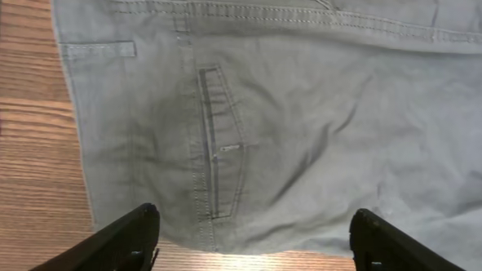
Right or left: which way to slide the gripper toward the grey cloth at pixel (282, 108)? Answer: right
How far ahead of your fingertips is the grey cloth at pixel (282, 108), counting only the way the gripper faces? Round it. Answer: 6 in
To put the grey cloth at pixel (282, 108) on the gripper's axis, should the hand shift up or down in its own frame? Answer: down
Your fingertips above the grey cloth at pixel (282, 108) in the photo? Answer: no
